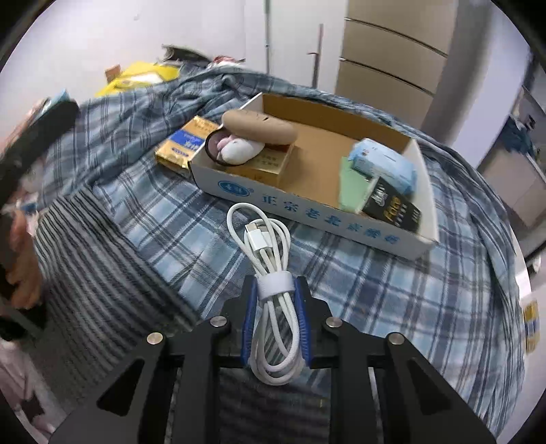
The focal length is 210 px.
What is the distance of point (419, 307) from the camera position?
153 millimetres

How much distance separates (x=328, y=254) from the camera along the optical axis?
182 mm

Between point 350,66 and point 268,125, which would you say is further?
point 350,66

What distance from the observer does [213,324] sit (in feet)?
0.24

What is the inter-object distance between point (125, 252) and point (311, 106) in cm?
29.3

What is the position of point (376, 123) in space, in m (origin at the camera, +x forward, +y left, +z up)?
(0.247, -0.149, 0.150)

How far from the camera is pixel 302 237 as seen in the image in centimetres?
19.0

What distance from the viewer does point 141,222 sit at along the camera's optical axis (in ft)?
0.63

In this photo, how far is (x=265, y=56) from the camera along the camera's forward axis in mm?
1337

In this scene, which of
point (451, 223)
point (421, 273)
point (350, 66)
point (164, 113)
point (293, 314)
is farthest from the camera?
point (350, 66)

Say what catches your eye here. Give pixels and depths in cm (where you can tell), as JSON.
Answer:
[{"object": "brown plush", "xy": [259, 127], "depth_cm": 18.0}, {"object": "black packet", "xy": [392, 208], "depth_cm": 17.3}, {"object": "cardboard box", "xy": [307, 208], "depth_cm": 17.1}, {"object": "striped cloth", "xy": [102, 256], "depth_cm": 12.9}, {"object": "blue tissue pack", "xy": [382, 164], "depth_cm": 21.0}, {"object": "coiled white cable", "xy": [262, 239]}]

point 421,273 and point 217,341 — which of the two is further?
point 421,273

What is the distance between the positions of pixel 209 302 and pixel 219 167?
13.3 cm

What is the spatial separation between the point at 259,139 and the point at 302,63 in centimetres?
165.6

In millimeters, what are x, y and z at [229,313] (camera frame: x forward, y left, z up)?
(85, 19, -37)

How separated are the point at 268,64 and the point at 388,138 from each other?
1.72m

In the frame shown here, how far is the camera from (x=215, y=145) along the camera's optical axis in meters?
0.19

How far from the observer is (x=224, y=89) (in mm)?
335
